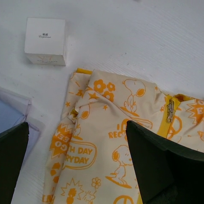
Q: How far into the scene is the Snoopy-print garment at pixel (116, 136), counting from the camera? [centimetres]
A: 22.8cm
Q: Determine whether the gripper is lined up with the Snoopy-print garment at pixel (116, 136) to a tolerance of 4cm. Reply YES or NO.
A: NO
